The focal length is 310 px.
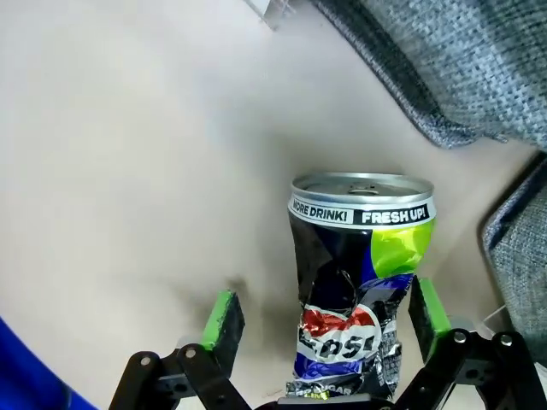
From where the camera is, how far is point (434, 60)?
0.230 feet

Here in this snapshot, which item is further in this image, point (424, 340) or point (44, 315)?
point (44, 315)

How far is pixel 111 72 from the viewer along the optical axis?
125mm

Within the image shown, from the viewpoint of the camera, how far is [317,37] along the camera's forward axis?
118mm

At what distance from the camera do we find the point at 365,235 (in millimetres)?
87

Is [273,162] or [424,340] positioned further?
[273,162]

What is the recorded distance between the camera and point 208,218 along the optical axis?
0.489 ft

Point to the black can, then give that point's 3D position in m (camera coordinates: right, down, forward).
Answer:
(359, 286), at (0.028, 0.026, 0.098)

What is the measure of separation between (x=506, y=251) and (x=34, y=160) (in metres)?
0.261

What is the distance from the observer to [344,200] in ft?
0.290

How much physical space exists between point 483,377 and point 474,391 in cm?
18.7

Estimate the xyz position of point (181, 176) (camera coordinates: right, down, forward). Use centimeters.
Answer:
(-4.4, -1.6, 14.2)

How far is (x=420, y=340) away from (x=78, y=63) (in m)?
0.211

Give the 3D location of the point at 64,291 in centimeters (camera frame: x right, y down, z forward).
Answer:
(-14.4, 5.6, 17.3)

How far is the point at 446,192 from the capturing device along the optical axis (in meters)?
0.139

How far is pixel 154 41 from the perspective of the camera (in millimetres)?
120

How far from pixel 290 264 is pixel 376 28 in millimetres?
117

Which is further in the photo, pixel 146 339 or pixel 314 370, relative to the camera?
pixel 146 339
